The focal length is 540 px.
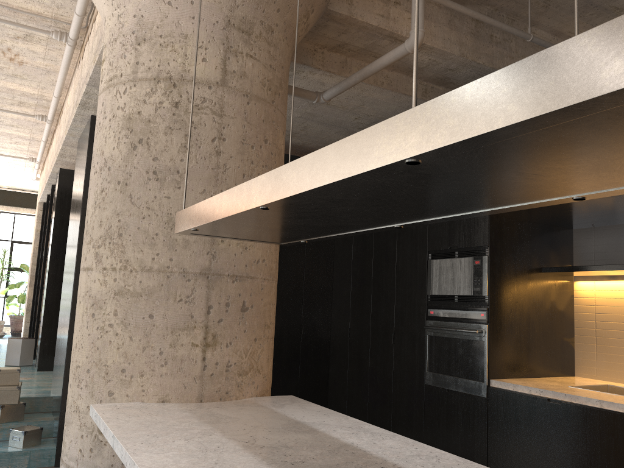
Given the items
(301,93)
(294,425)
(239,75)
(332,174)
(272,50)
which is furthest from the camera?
(301,93)

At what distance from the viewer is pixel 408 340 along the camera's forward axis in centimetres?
474

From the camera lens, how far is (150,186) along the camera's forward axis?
2.61 meters

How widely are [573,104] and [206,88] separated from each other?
88.7 inches

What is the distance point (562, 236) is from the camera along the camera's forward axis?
4517 millimetres

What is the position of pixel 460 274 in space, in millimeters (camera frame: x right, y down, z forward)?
(1180, 322, 4298)

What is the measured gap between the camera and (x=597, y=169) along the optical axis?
3.26 ft

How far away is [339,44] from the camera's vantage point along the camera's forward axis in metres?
3.95

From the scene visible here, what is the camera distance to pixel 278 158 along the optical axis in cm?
303

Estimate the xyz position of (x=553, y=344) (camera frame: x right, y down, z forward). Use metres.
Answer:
(1.94, 0.89, 4.34)

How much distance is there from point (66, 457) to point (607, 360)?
12.6 feet

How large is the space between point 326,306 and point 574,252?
2521 mm

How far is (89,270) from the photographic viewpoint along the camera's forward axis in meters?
2.70

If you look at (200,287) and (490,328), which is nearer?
(200,287)

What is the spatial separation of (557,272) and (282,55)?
2.73m

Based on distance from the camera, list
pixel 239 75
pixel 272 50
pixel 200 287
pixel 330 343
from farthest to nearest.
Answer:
pixel 330 343
pixel 272 50
pixel 239 75
pixel 200 287

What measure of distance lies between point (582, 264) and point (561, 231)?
317 mm

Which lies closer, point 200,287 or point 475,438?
point 200,287

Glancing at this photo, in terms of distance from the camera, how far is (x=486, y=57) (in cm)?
416

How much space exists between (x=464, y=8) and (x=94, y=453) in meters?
3.32

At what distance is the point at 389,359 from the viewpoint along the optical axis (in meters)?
4.95

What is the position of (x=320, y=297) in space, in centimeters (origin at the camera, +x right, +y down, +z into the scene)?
(10, 69, 585)
